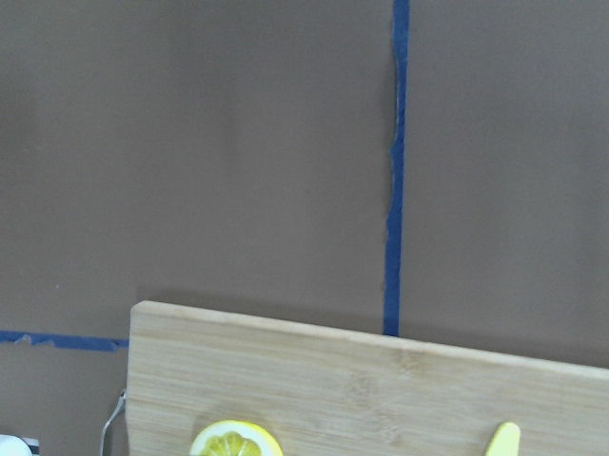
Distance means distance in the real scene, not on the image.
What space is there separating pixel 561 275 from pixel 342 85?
0.181 m

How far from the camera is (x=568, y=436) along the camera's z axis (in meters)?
0.260

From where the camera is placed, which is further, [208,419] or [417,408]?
[208,419]

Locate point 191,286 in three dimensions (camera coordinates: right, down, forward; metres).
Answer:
(-0.080, 0.042, 0.309)

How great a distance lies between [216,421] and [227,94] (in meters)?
0.219

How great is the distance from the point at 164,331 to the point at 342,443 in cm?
13.7

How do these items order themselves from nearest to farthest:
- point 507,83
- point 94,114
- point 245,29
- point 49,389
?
point 507,83, point 245,29, point 94,114, point 49,389

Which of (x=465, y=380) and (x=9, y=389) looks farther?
(x=9, y=389)

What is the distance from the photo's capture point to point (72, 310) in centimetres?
32.5

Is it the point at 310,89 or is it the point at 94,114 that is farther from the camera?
the point at 94,114

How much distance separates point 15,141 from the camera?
1.053 feet

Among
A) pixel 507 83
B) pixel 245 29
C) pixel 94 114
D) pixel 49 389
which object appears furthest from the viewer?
pixel 49 389

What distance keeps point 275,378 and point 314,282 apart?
0.067 metres

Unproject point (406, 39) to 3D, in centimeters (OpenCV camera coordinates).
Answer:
(6.2, -11.6, 27.2)

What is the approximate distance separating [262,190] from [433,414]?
0.179 m

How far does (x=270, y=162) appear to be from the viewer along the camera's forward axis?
292 mm

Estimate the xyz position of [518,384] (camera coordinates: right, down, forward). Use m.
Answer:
(0.127, 0.094, 0.262)

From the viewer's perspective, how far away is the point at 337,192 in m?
0.287

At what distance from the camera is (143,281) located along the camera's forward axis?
0.314 m

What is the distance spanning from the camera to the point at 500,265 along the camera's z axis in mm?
275

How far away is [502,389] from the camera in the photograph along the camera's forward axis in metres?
0.263

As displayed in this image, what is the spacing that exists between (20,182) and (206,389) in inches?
8.01

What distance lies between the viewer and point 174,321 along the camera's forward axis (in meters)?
0.293
